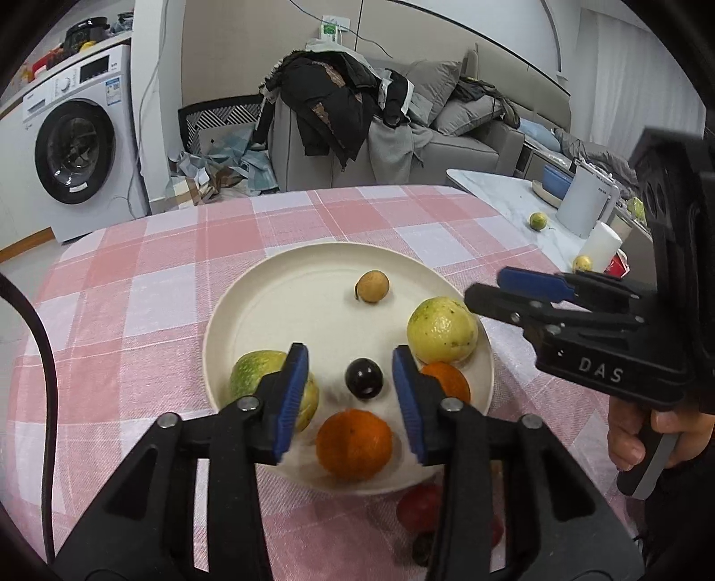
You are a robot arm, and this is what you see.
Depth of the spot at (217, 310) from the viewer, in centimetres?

About 16.8 cm

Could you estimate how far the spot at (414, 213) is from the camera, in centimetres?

About 34.6 cm

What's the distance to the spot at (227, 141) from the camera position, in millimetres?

About 1307 mm

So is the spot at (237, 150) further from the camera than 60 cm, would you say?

Yes

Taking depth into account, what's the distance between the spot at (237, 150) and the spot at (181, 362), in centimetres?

About 144.1 cm

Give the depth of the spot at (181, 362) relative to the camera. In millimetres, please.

About 163 mm

